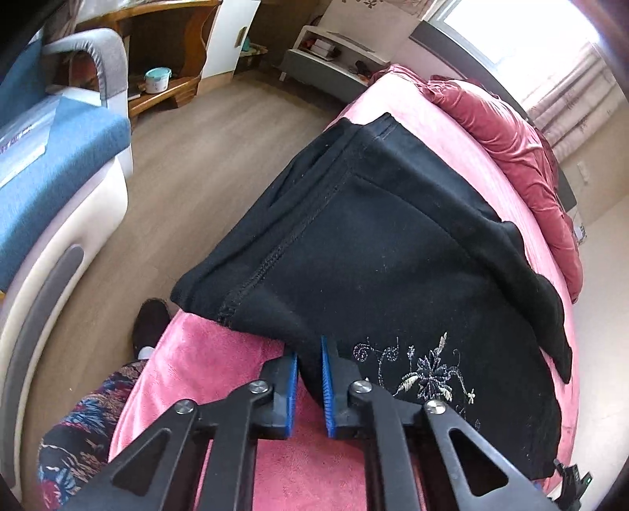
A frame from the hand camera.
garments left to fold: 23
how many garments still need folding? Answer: 23 garments
More than 17 in between the camera and the wood floor @ column 205, row 165? Answer: yes
is the bed @ column 220, row 374 behind the pale embroidered flower @ column 429, row 374 depth-wise Answer: no
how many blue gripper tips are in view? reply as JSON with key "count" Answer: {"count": 2}
Quick one: depth of the black pants @ column 393, row 252? Give it in inches. Answer: 6.9 in
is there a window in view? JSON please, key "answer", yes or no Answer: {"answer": "yes"}
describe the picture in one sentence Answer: A two-jawed gripper with blue tips is over a folded black garment with floral embroidery, lying on a pink-covered bed in a room with a wood-look floor.
